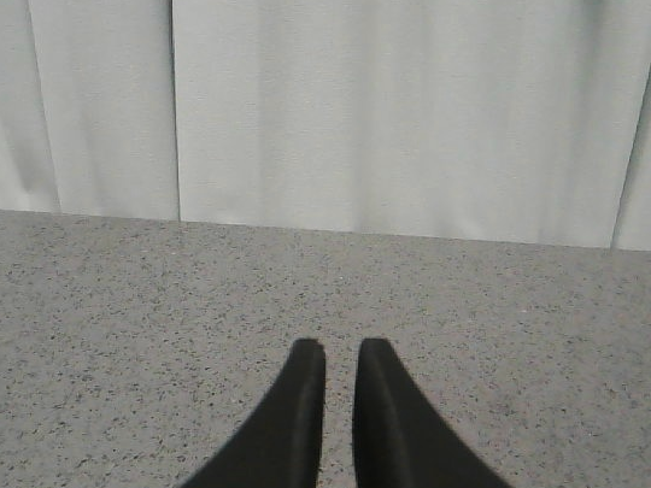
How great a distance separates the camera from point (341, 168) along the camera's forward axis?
57.6 cm

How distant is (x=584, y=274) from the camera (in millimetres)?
550

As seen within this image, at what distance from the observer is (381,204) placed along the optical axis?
60.3 centimetres

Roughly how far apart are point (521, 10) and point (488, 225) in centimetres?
20.8

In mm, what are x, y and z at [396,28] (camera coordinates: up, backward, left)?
(195, -527, -64)

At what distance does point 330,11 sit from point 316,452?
0.479m

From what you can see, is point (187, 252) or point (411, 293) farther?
point (187, 252)

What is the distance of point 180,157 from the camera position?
0.574m

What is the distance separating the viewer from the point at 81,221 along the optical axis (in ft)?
1.962

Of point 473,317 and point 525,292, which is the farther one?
point 525,292

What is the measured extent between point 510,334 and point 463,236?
15.7 centimetres

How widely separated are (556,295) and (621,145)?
159 millimetres

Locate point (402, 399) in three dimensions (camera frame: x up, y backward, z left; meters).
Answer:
(-0.023, -0.090, -0.011)

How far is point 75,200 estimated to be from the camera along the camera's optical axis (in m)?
0.603

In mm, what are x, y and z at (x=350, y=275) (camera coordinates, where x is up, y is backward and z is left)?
(-28, -532, -22)

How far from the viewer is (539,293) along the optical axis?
1.703 ft

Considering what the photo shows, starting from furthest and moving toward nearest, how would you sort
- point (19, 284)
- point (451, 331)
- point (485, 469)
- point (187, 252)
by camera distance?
point (187, 252) > point (19, 284) > point (451, 331) > point (485, 469)

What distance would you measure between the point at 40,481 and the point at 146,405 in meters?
0.071

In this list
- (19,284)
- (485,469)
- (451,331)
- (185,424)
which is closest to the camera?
(485,469)

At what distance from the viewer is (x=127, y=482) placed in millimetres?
341

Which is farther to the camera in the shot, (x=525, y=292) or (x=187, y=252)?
(x=187, y=252)

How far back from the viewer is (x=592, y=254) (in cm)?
58.2

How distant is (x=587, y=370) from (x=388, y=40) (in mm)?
322
